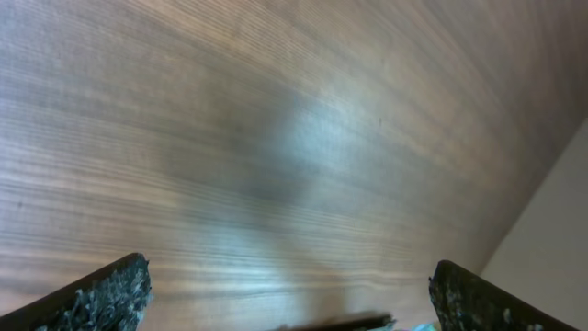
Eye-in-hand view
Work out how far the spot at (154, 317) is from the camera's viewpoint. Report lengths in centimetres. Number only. 33.1
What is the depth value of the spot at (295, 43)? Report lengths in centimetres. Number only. 28.1
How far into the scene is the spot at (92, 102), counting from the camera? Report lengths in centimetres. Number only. 21.9
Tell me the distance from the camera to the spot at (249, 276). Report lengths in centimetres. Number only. 38.0
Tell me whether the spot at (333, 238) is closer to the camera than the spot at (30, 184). no
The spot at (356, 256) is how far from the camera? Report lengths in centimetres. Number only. 48.8
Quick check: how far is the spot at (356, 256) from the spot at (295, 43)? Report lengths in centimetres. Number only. 35.0
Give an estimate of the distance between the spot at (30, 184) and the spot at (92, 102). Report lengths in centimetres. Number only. 7.7
